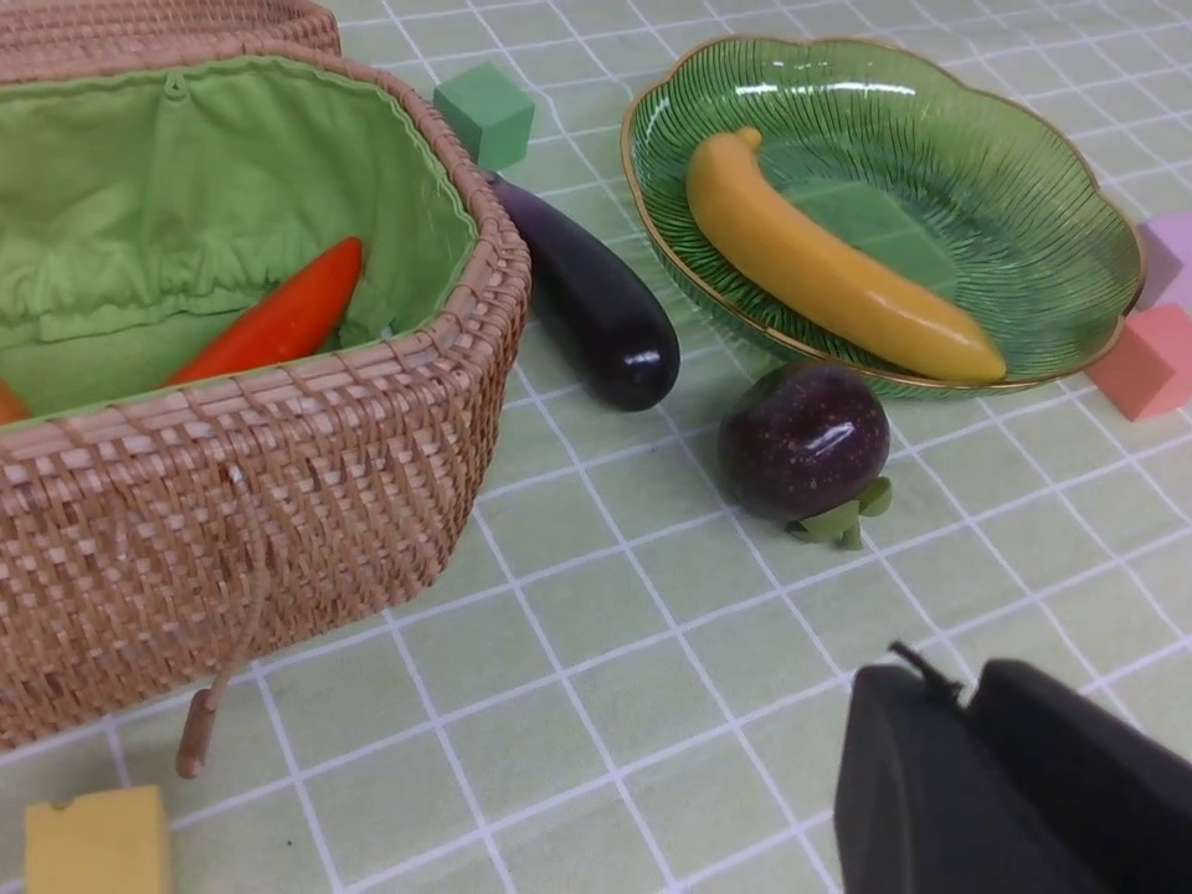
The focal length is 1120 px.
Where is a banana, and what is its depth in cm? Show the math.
Position in the image: (822, 277)
Opposite edges: (694, 153), (955, 380)
Apparent size = sqrt((955 - 694)^2 + (380 - 153)^2) = 346 px
Real size: about 16.6 cm
Distance = focal length * real size / apparent size = 1120 * 16.6 / 346 = 53.7 cm
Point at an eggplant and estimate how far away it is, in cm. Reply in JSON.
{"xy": [596, 306], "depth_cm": 46.4}
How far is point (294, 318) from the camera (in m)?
0.406
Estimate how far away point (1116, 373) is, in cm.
52.6
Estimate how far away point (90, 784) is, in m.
0.346
